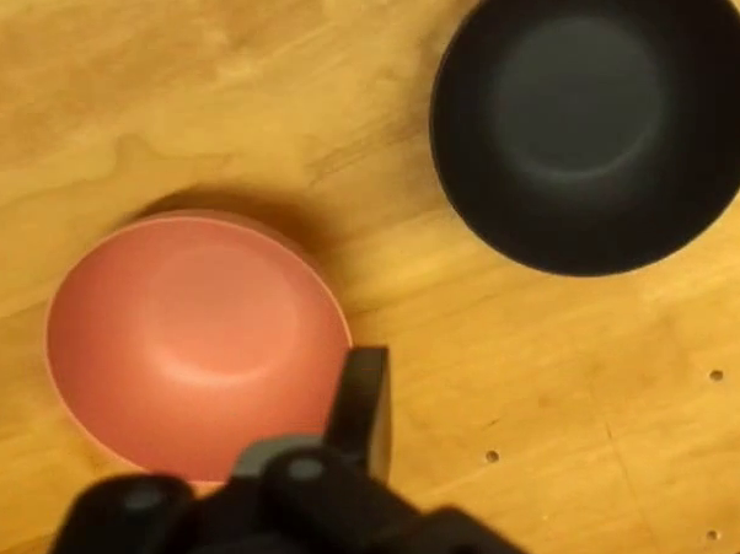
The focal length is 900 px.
Query: Can you tell me if the peach bowl at pixel (x=194, y=321) is too wide for a gripper that opens to 0.4 meters?
Result: no
Query: To reach the peach bowl at pixel (x=194, y=321), which vertical direction in the picture must the black bowl at pixel (x=599, y=91) travel?
Result: down
Query: Which horizontal direction in the frame leads the peach bowl at pixel (x=194, y=321) to the black bowl at pixel (x=599, y=91)?
Result: right
